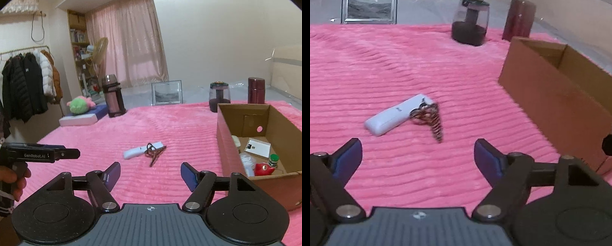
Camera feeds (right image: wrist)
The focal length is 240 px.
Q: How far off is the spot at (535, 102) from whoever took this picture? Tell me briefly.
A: 479 mm, roughly.
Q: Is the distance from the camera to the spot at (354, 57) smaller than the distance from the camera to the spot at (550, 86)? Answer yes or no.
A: No.
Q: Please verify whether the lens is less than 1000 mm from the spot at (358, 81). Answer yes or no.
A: Yes.
